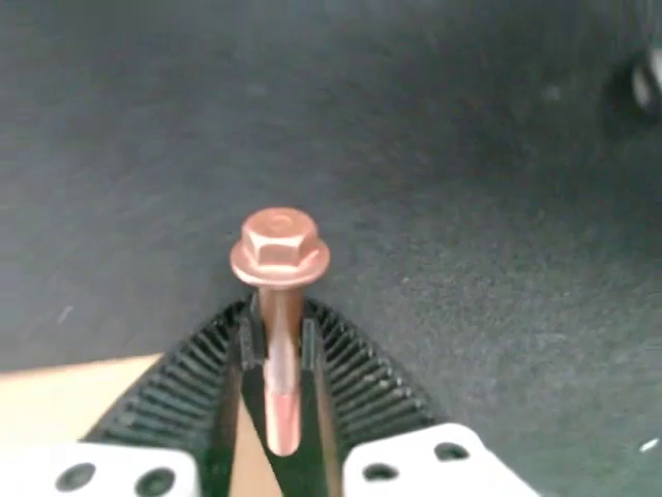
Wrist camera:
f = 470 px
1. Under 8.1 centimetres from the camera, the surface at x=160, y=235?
no
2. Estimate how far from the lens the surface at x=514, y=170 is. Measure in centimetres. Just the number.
14.3
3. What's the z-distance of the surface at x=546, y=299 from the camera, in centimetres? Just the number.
15.3
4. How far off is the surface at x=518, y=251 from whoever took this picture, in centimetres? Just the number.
15.0
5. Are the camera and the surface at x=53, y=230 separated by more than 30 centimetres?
no
